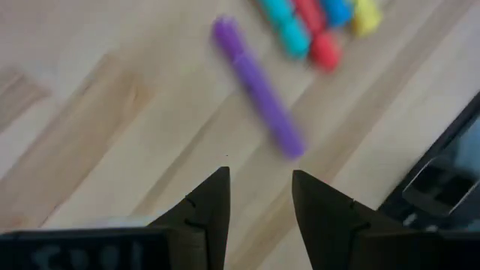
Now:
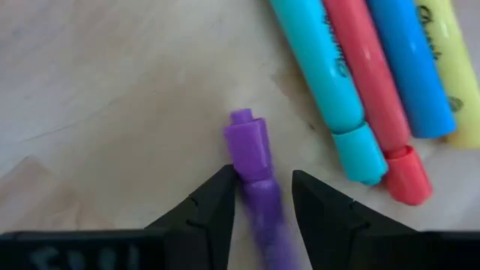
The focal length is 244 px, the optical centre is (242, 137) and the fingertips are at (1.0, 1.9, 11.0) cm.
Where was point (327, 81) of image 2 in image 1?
out of view
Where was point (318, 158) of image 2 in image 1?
[269, 49]
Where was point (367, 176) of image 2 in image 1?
[297, 49]
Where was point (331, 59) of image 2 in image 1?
out of view
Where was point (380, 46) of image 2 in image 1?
out of view
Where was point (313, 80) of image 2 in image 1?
out of view
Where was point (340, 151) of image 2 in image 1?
[281, 37]
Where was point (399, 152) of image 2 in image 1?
[319, 33]
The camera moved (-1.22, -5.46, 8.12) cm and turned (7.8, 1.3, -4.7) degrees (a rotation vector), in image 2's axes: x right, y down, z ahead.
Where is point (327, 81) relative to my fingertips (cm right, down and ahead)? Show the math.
Match in image 1: out of view, so can't triangulate
Estimated depth ≈ 9.8 cm
Right of the camera = (x - centre x) × depth / focal length = (327 - 242) × 9.8 / 244 = 3.4 cm
Down from the camera = (y - centre y) × depth / focal length = (81 - 137) × 9.8 / 244 = -2.2 cm
Offset = (right, down, depth) - fingertips = (3.4, -2.2, 9.8) - (1.0, 1.9, 11.0) = (2.4, -4.1, -1.2) cm
Would closing now pinch that exact spot? no
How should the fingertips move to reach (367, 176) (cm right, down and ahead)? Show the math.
Match in image 1: (297, 49)
Lens distortion: small
Corrected for the turn = (297, 49) rotated by (-7.8, -1.3, 4.7) degrees = (295, 90)
Parallax in y = 90 - 176 = -86 px
Pixels from centre = 90 - 137 = -47 px
Depth = (focal length × move down - pixels from centre × move ahead) / parallax = (244 × (-5.46) - (-47) × 8.12) / (-86) = (-1332.24 - (-381.64)) / (-86) = -950.6 / (-86) = 11.1 cm
Right of the camera = (x - centre x) × depth / focal length = (367 - 242) × 11.1 / 244 = 5.7 cm
Down from the camera = (y - centre y) × depth / focal length = (176 - 137) × 11.1 / 244 = 1.8 cm
Offset = (right, down, depth) - fingertips = (5.7, 1.8, 11.1) - (1.0, 1.9, 11.0) = (4.7, -0.1, 0.1) cm
Would closing now pinch that exact spot? maybe
